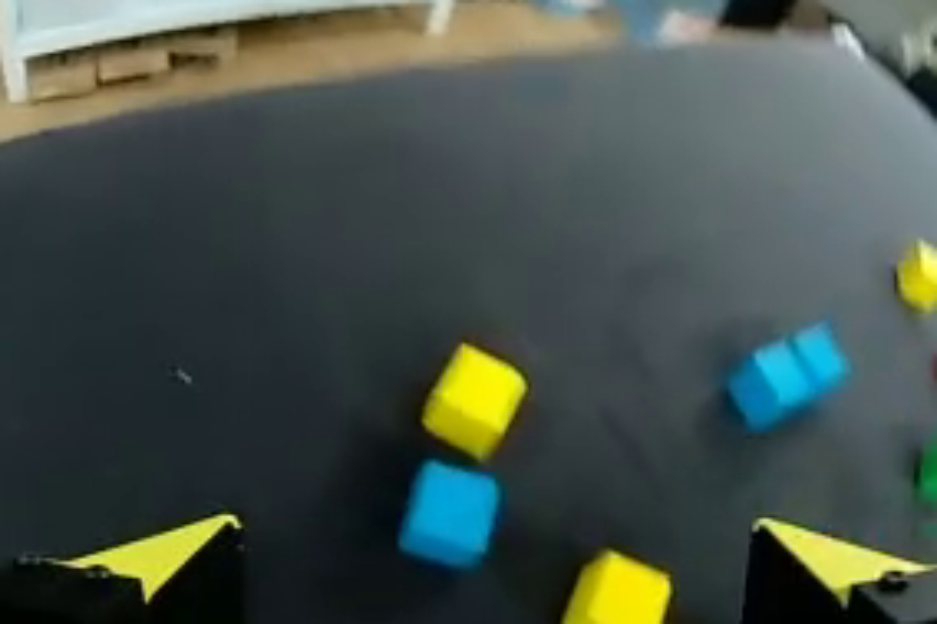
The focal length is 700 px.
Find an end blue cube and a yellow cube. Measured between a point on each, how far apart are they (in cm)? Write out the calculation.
End blue cube: at (450, 510), depth ≈ 25.6 cm
Yellow cube: at (618, 599), depth ≈ 25.0 cm
Difference across the image ≈ 7.6 cm
Depth difference = 25.6 - 25.0 = 0.6 cm
Straight-line distance = √(difference across the image² + depth difference²) = √(7.6² + 0.6²) = 7.6 cm
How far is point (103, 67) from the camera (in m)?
1.38
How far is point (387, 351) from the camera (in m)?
0.33
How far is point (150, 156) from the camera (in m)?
0.36
